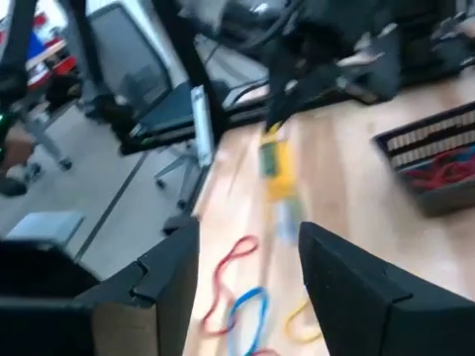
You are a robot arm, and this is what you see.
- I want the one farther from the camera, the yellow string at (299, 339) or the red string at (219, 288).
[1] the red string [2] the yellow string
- 1
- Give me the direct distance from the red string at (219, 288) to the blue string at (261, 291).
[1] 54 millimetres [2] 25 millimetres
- 1
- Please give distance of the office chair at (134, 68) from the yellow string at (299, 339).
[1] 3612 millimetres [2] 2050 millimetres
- 2
